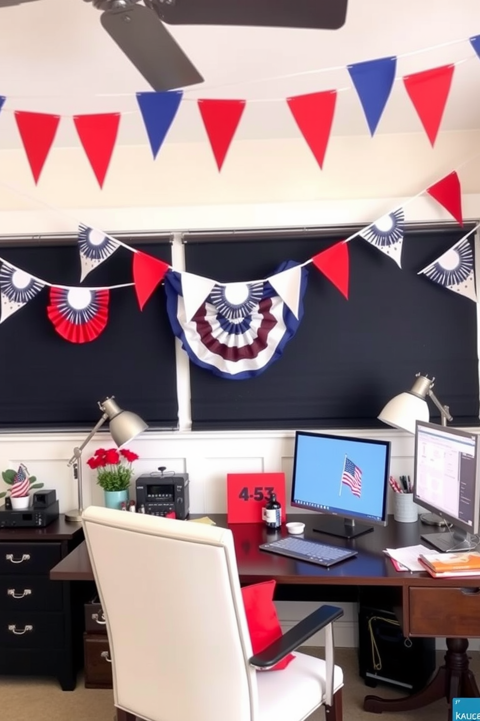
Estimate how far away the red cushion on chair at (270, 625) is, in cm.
197.2
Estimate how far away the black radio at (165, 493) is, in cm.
288.3
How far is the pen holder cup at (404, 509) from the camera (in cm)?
272.3
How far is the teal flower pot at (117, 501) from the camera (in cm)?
292.4
